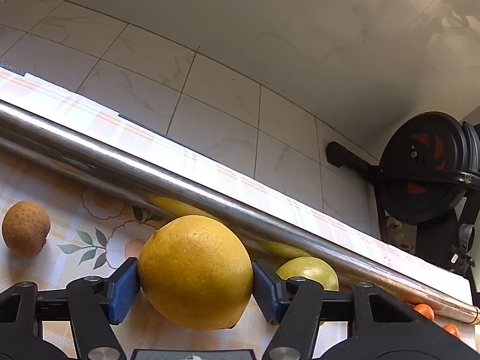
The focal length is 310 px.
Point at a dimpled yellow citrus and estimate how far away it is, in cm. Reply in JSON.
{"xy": [194, 265], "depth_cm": 12.2}
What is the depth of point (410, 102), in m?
1.063
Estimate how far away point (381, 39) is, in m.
0.888
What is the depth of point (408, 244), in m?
1.013
